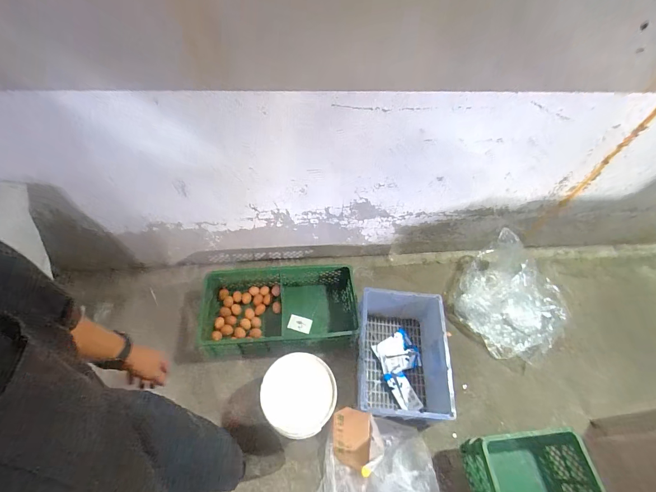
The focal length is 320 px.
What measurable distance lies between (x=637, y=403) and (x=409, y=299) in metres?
0.860

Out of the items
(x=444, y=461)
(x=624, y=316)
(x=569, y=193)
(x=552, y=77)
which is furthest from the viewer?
(x=624, y=316)

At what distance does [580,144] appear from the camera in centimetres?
113.6

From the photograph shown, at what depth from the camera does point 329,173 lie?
115.9 cm

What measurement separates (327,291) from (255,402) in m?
0.506

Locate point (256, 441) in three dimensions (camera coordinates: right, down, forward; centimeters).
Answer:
(-24.8, 67.6, 108.8)

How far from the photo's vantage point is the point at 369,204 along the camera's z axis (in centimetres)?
132.2

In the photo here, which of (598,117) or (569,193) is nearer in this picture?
(598,117)

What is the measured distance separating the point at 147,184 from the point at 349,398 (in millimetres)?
1084

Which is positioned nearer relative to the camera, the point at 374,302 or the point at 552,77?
the point at 552,77

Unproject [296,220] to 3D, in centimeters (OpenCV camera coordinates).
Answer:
(-13.0, -10.7, 132.2)

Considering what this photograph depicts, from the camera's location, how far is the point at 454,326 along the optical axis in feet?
4.610

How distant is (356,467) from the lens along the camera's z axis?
1060mm

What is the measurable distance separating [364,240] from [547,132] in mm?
795

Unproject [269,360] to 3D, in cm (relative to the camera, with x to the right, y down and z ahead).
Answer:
(-22.9, 44.8, 123.5)

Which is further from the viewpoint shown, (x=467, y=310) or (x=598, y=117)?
(x=467, y=310)

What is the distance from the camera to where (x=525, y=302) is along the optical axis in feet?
4.518

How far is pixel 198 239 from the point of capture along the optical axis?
4.584 ft

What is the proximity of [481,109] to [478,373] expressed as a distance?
1.056 meters

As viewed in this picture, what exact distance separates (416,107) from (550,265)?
1278 millimetres

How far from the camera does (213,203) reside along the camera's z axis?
3.903ft

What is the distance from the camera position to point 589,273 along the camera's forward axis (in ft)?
5.290

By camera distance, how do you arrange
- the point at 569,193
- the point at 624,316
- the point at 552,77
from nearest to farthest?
the point at 552,77, the point at 569,193, the point at 624,316
